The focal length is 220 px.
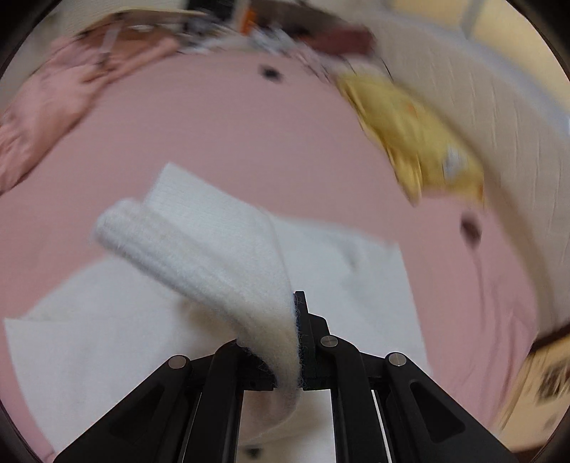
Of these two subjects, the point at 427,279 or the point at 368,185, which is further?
the point at 368,185

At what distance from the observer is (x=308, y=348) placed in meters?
0.08

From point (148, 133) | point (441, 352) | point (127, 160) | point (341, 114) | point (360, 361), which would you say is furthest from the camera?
point (341, 114)

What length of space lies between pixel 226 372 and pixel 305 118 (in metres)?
0.52

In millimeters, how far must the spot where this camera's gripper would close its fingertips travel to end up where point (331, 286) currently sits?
110

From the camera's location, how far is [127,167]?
26.8 centimetres

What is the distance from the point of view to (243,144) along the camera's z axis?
1.141ft

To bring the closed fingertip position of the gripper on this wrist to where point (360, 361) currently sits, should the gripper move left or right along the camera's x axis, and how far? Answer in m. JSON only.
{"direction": "right", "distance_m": 0.027}

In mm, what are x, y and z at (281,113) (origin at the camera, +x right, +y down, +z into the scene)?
(-7, -293, 441)

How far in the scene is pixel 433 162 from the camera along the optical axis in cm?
37.7

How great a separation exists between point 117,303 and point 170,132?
0.32 metres

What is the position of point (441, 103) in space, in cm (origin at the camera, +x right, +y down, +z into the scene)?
(62.1, -54.9, 56.6)

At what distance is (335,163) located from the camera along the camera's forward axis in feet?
1.24

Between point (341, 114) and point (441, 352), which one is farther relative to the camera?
point (341, 114)

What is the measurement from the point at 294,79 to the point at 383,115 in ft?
1.17

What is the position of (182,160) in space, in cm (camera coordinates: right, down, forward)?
(-15.9, -12.6, 29.9)

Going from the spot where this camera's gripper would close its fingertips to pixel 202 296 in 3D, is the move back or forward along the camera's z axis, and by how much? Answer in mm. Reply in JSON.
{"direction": "back", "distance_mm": 56}

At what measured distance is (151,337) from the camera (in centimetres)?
16.2

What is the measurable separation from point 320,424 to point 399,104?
0.68 m

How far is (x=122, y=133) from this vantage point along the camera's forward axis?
1.011 ft

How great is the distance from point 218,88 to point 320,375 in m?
0.64

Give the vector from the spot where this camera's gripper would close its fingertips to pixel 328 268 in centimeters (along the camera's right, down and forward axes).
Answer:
(4.9, -0.5, 10.8)

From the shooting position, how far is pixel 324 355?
7.3 cm

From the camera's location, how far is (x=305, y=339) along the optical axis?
3.30 inches

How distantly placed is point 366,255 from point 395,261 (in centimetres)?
4.8

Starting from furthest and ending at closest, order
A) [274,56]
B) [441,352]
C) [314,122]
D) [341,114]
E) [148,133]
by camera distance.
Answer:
[274,56] → [341,114] → [314,122] → [148,133] → [441,352]

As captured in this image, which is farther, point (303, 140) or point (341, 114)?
point (341, 114)
